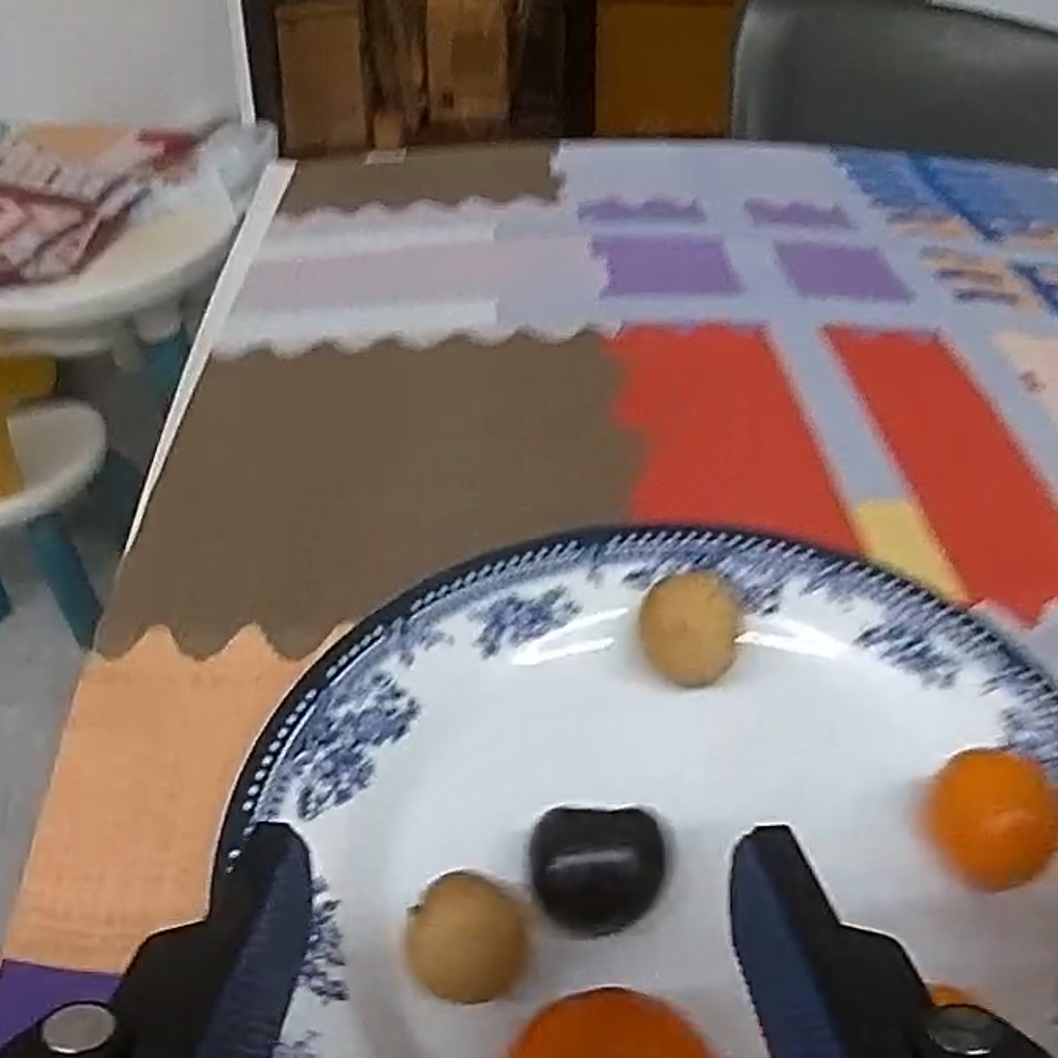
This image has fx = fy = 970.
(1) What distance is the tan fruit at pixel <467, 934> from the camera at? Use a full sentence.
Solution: The camera is separated from the tan fruit at pixel <467, 934> by 18.0 cm.
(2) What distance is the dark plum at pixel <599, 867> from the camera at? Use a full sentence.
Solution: The camera is separated from the dark plum at pixel <599, 867> by 18.9 cm.
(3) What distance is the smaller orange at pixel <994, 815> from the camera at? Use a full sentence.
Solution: The camera is separated from the smaller orange at pixel <994, 815> by 19.1 cm.
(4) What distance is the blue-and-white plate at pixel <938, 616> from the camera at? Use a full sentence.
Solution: The camera is separated from the blue-and-white plate at pixel <938, 616> by 25.3 cm.
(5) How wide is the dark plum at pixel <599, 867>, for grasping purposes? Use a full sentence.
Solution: The estimated width of the dark plum at pixel <599, 867> is 2.9 cm.
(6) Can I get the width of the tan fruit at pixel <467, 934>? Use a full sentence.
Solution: A grasp on the tan fruit at pixel <467, 934> requires a jaw opening of about 2.5 cm.
